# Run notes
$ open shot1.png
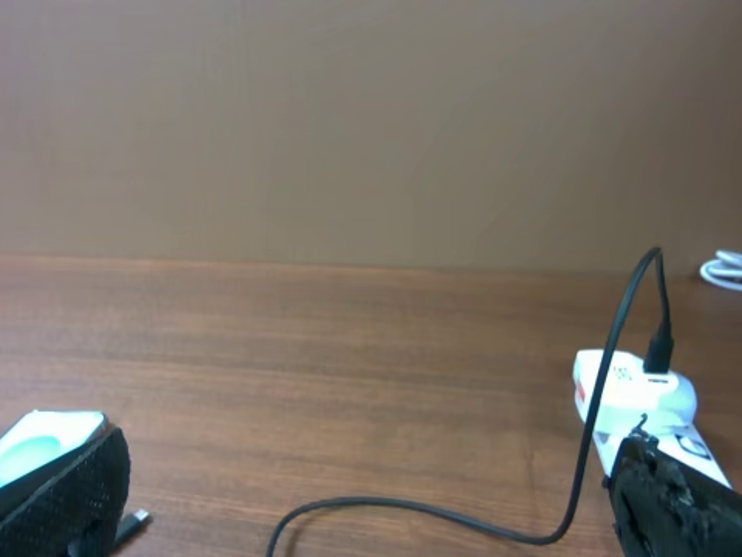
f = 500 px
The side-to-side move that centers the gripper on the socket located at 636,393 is 171 mm right.
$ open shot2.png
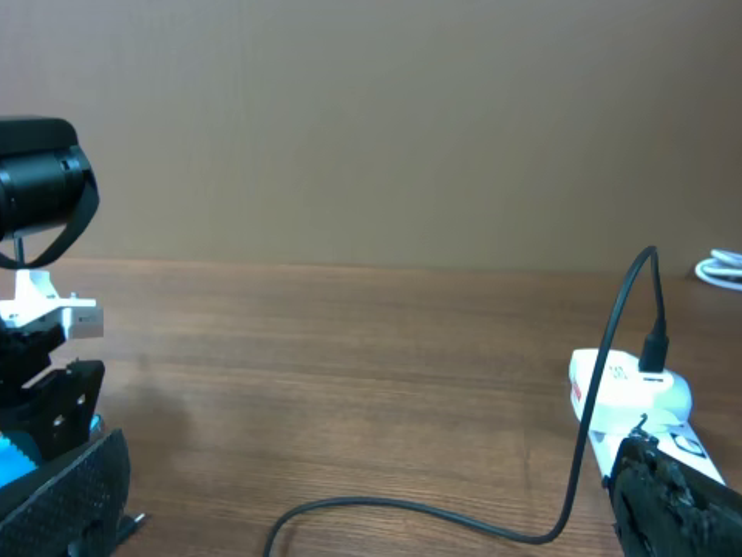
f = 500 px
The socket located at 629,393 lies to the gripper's right.
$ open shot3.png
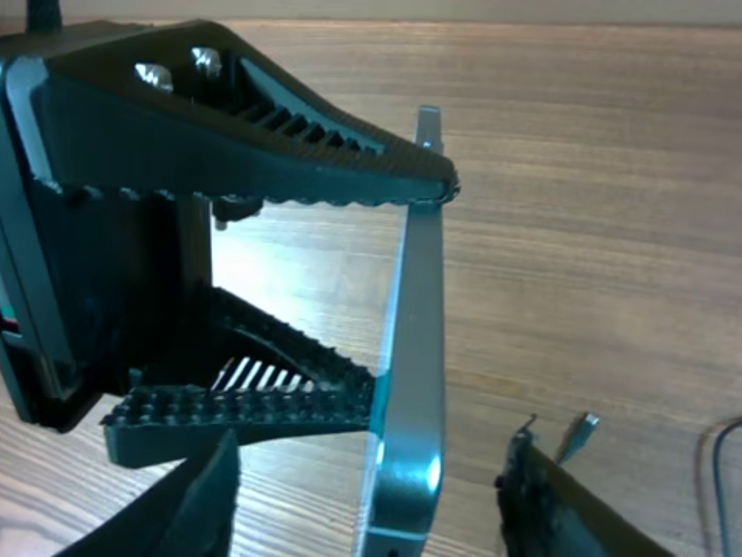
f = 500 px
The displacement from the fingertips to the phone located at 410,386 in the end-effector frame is 6 mm right, 28 mm up and 14 mm back.
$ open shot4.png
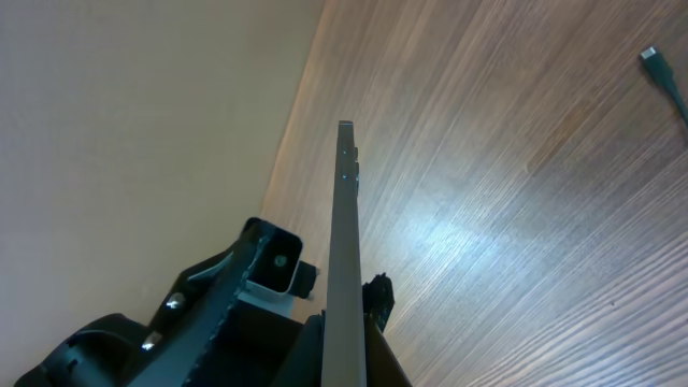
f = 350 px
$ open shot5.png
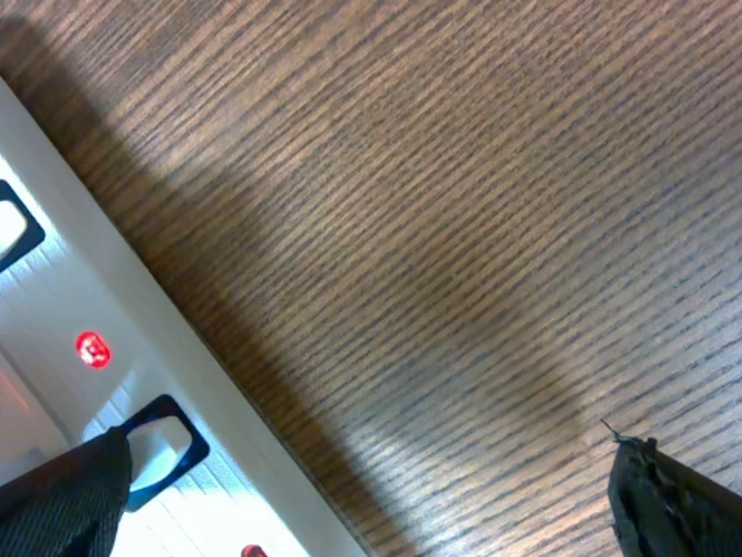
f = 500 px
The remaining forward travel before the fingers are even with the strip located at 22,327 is 14 mm.
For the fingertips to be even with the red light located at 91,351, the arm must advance 12 mm.
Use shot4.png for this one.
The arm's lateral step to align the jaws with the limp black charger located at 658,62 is 268 mm right.
